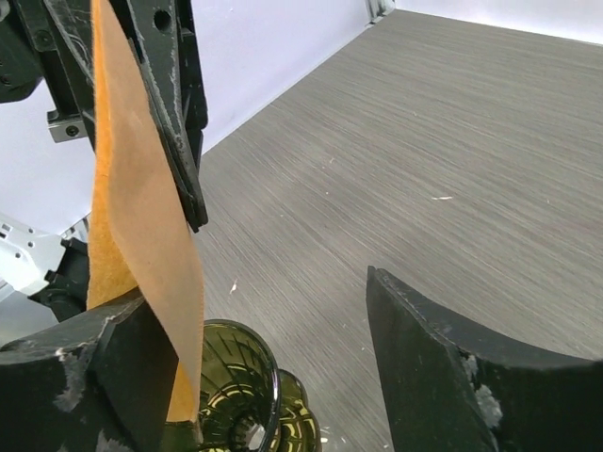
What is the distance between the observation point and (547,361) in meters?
0.065

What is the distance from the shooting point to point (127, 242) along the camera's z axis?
3.59 inches

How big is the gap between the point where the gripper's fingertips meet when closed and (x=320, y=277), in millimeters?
364

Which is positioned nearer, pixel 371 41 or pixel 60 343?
pixel 60 343

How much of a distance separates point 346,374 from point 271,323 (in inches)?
4.46

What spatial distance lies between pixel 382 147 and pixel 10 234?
1.603ft

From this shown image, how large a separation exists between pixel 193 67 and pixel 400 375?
0.565 ft

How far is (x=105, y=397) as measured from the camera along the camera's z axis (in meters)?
0.076

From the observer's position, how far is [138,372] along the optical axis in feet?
0.311

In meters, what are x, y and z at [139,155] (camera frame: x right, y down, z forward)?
(-0.039, -0.017, 0.097)

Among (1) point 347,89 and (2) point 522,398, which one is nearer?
(2) point 522,398

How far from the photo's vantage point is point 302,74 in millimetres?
832

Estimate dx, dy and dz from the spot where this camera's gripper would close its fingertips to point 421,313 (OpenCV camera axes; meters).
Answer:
(0.037, 0.003, -0.051)

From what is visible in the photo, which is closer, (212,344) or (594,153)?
(212,344)

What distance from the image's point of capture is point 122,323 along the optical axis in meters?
0.087

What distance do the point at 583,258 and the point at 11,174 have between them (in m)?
0.837

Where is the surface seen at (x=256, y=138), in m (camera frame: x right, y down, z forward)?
(-0.083, -0.160, 0.747)

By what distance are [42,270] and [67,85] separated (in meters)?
0.323

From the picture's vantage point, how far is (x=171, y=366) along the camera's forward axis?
0.122 metres

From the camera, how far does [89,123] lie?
189mm

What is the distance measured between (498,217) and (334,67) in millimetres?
475

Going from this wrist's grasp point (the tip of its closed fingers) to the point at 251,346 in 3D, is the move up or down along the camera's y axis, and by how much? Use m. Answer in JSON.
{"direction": "down", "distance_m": 0.055}

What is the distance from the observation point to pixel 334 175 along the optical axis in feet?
2.005

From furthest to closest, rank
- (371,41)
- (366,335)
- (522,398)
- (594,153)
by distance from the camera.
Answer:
(371,41) > (594,153) > (366,335) > (522,398)

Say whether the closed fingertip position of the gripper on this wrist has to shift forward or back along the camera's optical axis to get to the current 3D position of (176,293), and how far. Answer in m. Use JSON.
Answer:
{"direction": "back", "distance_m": 0.033}

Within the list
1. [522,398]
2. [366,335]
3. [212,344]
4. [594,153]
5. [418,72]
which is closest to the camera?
[522,398]

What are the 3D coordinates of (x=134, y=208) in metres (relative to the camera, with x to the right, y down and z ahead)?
(-0.039, -0.004, 0.094)
